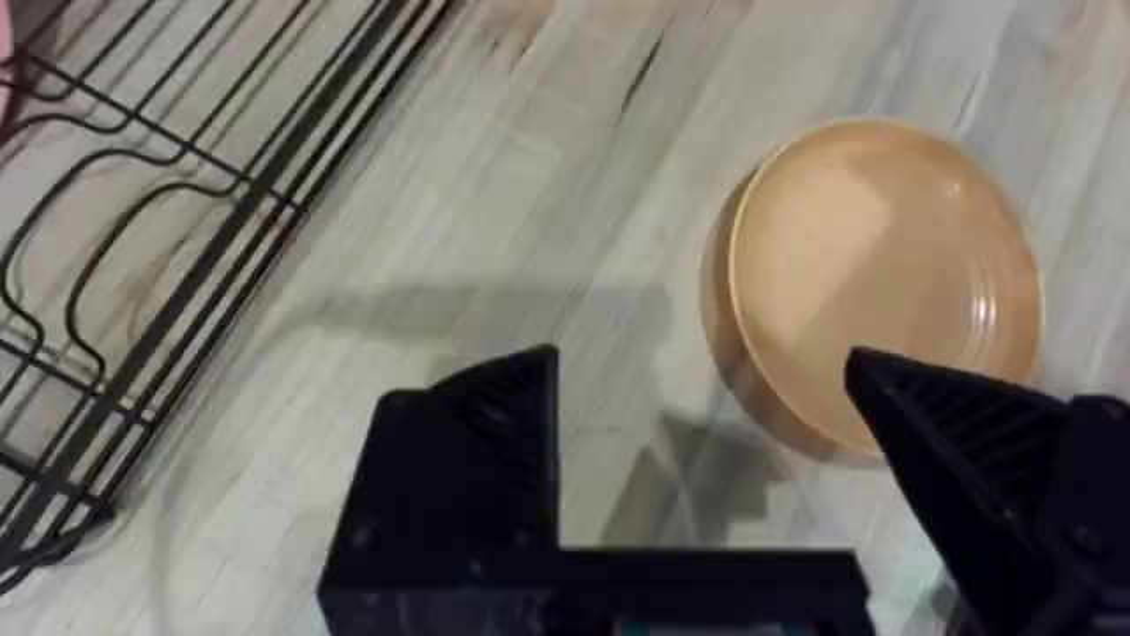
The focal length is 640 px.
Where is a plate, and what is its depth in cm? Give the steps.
Location: (876, 265)
Opposite edges: (716, 365), (1013, 205)
Size in the image = √((1013 − 716)² + (365 − 205)²) = 337 px
Actual size ≈ 18.7 cm
Distance = focal length × actual size / size in the image = 640 × 18.7 / 337 = 35.5 cm
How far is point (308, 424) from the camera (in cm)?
29.1
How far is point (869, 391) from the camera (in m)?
0.17
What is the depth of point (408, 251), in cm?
31.3
